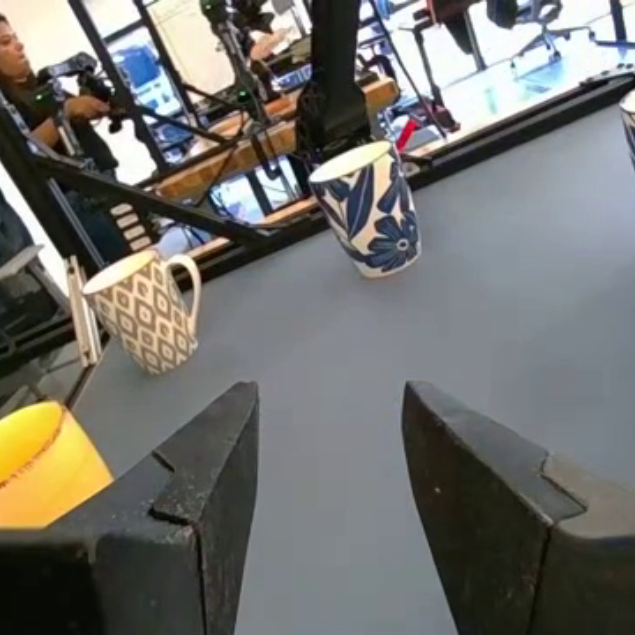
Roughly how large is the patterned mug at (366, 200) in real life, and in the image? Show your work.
Real span ≈ 12.7 cm
Edges: (346, 152), (397, 270)
Span in the image = √((397 − 346)² + (270 − 152)²) = 129 px
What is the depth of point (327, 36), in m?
0.583
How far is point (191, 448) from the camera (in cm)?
7.6
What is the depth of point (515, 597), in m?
0.066
